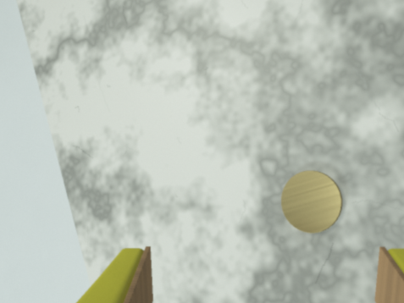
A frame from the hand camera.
What depth would a depth sensor at the camera report for the coin at (312, 201)?
[1] 17.0cm
[2] 27.9cm

[1]

What depth does the camera see the spot at pixel (26, 85) at?
[1] 17.2cm
[2] 26.3cm

[2]

Find the depth of the spot at pixel (385, 116).
[1] 27.5cm
[2] 16.0cm
[3] 9.3cm
[4] 5.4cm

[2]

